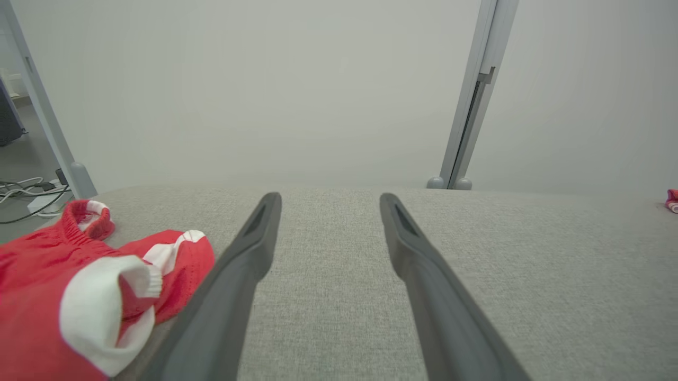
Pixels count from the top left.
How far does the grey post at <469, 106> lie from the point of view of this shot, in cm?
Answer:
Estimated at 57.8 cm.
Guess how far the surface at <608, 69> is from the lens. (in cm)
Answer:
Close to 51.8 cm.
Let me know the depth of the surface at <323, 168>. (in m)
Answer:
It's about 0.662 m away.
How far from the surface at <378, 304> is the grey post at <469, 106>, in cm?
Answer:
approx 53.8 cm
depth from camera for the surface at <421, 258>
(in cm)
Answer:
7.4 cm, roughly.
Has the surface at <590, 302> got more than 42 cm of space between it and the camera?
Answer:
No
